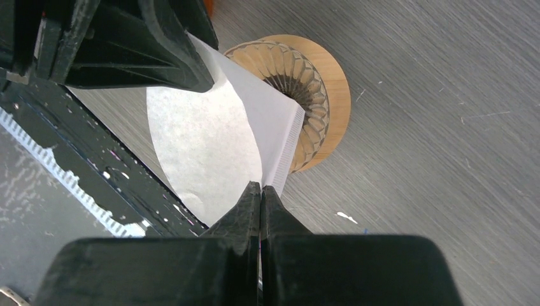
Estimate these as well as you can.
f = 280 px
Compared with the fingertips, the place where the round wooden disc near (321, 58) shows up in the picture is higher.
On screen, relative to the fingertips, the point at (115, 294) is lower.
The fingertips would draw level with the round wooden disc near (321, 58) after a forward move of 12.4 cm.
